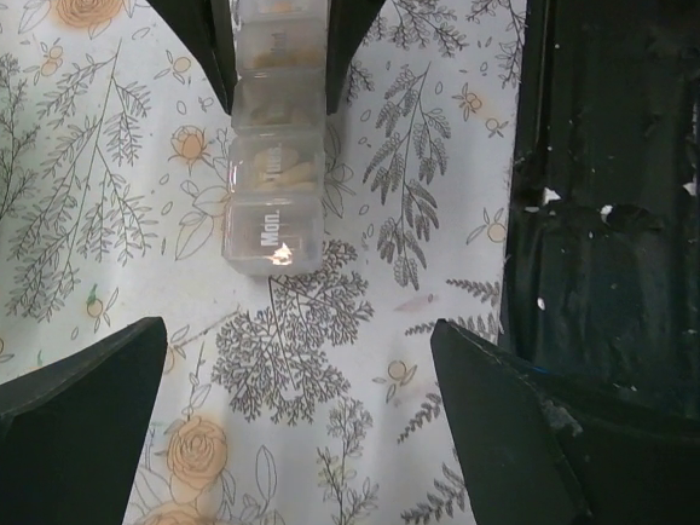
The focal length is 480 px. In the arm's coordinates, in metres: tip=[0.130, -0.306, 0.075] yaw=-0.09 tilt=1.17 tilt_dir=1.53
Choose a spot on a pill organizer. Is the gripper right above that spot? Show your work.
Pill organizer: at (273, 232)
Where the gripper would land: (315, 353)
Gap right in the image ~ -0.015 m
Gap up in the image ~ 0.046 m
Image right, in the arm's axes = (cos(yaw), sin(yaw)) = (cos(-0.09), sin(-0.09)) = (0.996, -0.090)
Image up, in the arm's axes = (-sin(yaw), cos(yaw)) = (0.090, 0.996)
Move = gap right * image right + gap up * image up = -0.015 * (0.996, -0.090) + 0.046 * (0.090, 0.996) = (-0.011, 0.047) m
Goal = tip + move = (0.130, -0.306) + (-0.011, 0.047) = (0.119, -0.259) m
Length of the move = sqrt((-0.011)**2 + 0.047**2) = 0.048 m
Lined up (within 0.02 m)? 0.048 >= 0.02, so no
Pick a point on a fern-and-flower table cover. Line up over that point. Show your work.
Fern-and-flower table cover: at (301, 444)
Where the gripper would land: (315, 353)
Gap right in the image ~ -0.007 m
Gap up in the image ~ -0.037 m
Image right, in the arm's axes = (cos(yaw), sin(yaw)) = (cos(-0.09), sin(-0.09)) = (0.996, -0.090)
Image up, in the arm's axes = (-sin(yaw), cos(yaw)) = (0.090, 0.996)
Move = gap right * image right + gap up * image up = -0.007 * (0.996, -0.090) + (-0.037) * (0.090, 0.996) = (-0.010, -0.036) m
Goal = tip + move = (0.130, -0.306) + (-0.010, -0.036) = (0.120, -0.342) m
Length of the move = sqrt((-0.010)**2 + (-0.036)**2) = 0.037 m
Lined up before moving (within 0.02 m)? 0.037 >= 0.02, so no
